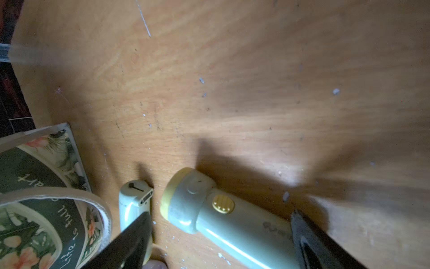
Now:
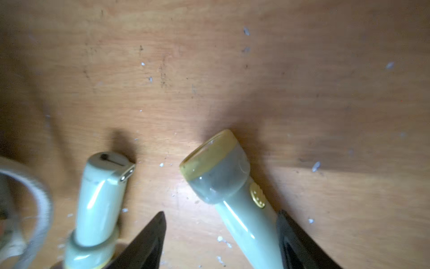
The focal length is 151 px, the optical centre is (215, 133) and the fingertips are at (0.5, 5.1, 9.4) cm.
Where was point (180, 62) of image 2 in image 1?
[164, 111]
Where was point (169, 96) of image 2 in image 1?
[163, 137]
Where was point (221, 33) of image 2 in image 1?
[185, 85]
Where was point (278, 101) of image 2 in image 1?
[238, 135]
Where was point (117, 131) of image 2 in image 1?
[139, 164]
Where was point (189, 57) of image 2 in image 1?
[169, 106]
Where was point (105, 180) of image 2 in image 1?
[131, 203]
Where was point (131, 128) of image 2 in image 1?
[146, 161]
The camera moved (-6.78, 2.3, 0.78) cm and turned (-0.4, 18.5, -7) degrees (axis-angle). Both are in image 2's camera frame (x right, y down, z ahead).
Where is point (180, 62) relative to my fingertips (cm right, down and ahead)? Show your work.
In image 1: (164, 111)
Lens distortion: small
Without the rotation = (164, 111) rotated by (0.4, -18.5, 7) degrees = (105, 95)
Parallax in x = 105 − 180 = -75 px
Pixels from centre = 105 − 215 = -110 px
Depth = (focal length × move right − pixels from centre × move ahead) / parallax = (151 × (-6.78) − (-110) × 0.78) / (-75) = (-1023.78 − (-85.8)) / (-75) = -937.98 / (-75) = 12.5 cm
Right of the camera ≈ -2.9 cm
Down from the camera ≈ -5.5 cm
From the fingertips = (right, down, depth) − fingertips = (-2.9, -5.5, 12.5) − (0.5, 5.1, 9.4) = (-3.4, -10.6, 3.1) cm
Would closing now pinch that exact spot? no
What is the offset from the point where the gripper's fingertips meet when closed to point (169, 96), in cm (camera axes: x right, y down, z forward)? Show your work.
In image 1: (163, 137)
Lens distortion: small
Without the rotation = (163, 137) rotated by (0.4, -18.5, 7) degrees = (99, 126)
Parallax in x = 99 − 169 = -70 px
Pixels from centre = 99 − 215 = -116 px
Depth = (focal length × move right − pixels from centre × move ahead) / parallax = (151 × (-6.78) − (-116) × 0.78) / (-70) = (-1023.78 − (-90.48)) / (-70) = -933.3 / (-70) = 13.3 cm
Right of the camera ≈ -4.1 cm
Down from the camera ≈ -3.1 cm
From the fingertips = (right, down, depth) − fingertips = (-4.1, -3.1, 13.3) − (0.5, 5.1, 9.4) = (-4.6, -8.2, 3.9) cm
Would closing now pinch that exact spot? no
